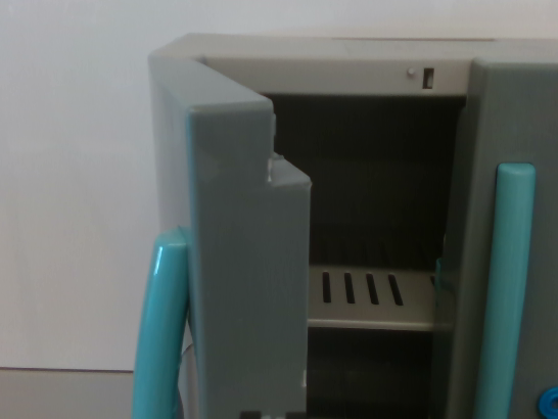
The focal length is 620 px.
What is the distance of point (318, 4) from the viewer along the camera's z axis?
1.787 ft

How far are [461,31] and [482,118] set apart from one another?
0.245 m

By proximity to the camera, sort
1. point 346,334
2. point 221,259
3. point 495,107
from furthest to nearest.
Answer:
point 346,334, point 495,107, point 221,259

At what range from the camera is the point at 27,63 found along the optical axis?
55.7 cm

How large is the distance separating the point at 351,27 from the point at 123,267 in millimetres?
316

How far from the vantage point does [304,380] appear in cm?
26.4

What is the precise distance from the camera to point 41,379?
2.160 ft

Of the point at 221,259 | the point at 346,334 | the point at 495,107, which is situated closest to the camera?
the point at 221,259

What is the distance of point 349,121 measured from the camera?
1.831 ft

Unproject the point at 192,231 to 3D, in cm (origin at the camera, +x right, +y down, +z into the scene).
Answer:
(-3.2, 0.8, 23.2)

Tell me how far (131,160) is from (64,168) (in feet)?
0.204

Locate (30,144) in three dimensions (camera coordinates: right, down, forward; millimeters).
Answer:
(-229, -60, 579)

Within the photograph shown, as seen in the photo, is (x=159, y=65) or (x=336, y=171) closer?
(x=159, y=65)

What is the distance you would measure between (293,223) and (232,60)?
153 mm

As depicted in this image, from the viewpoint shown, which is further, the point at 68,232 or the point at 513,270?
the point at 68,232

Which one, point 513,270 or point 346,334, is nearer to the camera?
point 513,270

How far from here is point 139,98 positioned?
567 mm

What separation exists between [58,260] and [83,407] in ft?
0.563

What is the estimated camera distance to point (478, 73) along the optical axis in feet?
1.148

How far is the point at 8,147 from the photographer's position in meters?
0.580

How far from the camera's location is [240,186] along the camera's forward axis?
0.229 meters

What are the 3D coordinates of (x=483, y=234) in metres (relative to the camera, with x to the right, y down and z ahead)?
(0.115, 0.014, 0.354)

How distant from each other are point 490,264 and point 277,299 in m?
0.158
